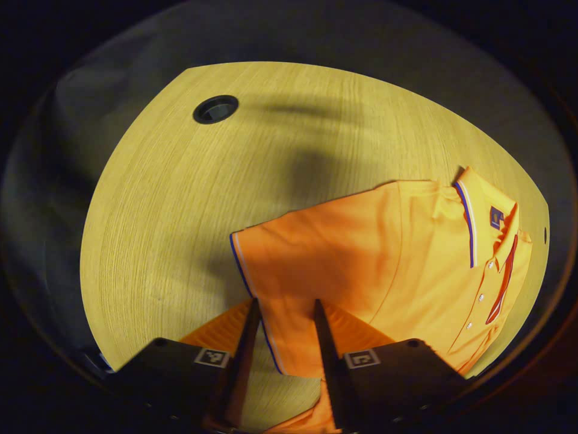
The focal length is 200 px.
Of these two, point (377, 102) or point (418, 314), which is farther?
point (377, 102)

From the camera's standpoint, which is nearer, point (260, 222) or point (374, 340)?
point (374, 340)

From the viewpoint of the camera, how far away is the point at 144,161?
16.3 centimetres

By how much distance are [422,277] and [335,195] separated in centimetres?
11.7

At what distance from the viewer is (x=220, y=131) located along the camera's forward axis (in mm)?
166

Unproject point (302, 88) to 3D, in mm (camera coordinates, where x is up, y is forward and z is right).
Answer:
(169, 176, 16)

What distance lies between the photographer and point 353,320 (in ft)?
0.342

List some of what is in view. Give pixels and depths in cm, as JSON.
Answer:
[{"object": "orange polo shirt", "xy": [383, 254], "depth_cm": 14.2}, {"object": "wooden table", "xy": [173, 199], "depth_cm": 15.2}]

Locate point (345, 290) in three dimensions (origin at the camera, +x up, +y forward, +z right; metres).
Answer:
(-0.065, 0.137, 0.045)

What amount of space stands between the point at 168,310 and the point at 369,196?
213 mm

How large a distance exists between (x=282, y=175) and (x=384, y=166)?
0.093 meters

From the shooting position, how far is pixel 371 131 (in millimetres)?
163

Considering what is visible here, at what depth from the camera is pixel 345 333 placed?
89 millimetres

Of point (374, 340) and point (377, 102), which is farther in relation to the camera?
point (377, 102)

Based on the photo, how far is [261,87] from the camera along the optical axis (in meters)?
0.178

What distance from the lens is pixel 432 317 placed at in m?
0.125

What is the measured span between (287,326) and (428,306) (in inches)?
5.27

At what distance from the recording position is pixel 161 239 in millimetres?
144
